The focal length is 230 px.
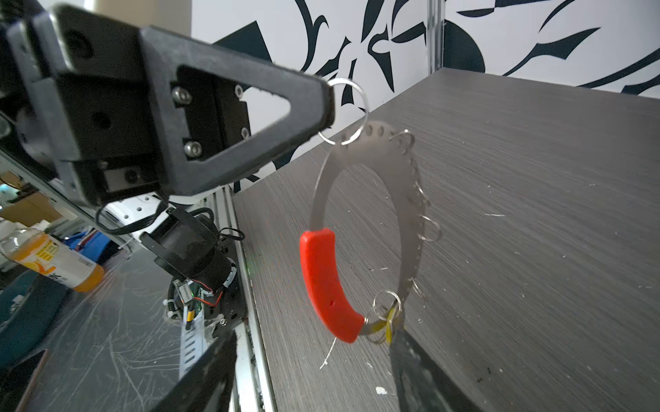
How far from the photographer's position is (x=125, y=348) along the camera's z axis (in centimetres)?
40.2

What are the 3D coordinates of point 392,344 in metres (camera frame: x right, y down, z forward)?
(0.031, 0.052, 0.094)

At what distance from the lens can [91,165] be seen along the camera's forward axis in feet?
0.31

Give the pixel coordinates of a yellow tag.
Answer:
[390,319]

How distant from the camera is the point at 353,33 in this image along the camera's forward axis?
1.995 feet

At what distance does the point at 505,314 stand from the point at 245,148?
315 millimetres

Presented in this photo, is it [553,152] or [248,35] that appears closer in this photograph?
[553,152]

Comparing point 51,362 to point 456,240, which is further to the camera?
point 51,362

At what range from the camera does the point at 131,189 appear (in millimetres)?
109

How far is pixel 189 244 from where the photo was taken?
329 millimetres

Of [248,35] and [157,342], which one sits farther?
[248,35]

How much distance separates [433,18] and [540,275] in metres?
0.69

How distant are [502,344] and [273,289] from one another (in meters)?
0.30

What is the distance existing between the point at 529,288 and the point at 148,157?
374 millimetres

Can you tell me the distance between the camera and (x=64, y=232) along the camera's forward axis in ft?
2.73

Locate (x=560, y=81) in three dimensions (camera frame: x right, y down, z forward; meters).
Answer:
(0.518, -0.251, 0.489)

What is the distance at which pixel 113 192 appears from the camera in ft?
0.34

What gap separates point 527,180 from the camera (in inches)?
13.84
